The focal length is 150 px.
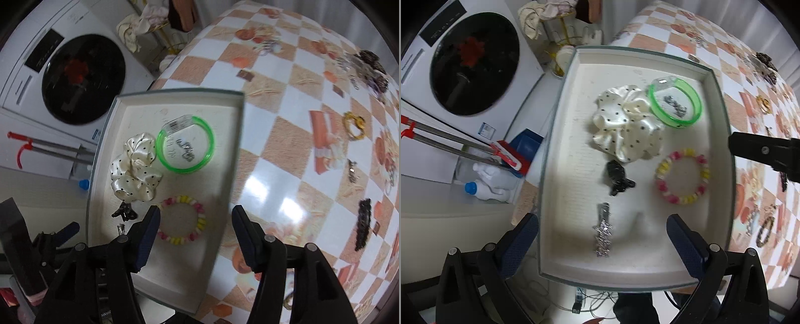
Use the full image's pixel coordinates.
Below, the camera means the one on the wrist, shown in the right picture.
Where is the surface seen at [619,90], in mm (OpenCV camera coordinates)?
(20, -95, 165)

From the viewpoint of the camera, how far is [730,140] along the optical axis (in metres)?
0.088

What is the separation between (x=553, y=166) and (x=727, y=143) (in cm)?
21.1

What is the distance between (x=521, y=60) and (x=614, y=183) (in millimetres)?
879

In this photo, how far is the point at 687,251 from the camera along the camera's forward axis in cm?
7.0

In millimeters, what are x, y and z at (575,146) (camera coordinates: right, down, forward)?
(-31, -28, 175)

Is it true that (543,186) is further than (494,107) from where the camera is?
No

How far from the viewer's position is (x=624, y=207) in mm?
161

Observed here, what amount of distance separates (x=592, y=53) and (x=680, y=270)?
31.8 cm

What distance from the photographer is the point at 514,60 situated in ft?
1.788

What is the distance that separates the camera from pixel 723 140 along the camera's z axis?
0.494 ft

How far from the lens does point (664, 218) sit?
0.513ft

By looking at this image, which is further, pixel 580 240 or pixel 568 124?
pixel 568 124

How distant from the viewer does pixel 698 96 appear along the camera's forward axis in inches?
6.40

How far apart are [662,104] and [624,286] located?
219 millimetres

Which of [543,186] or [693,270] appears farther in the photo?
[543,186]

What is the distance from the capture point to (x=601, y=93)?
18.4cm
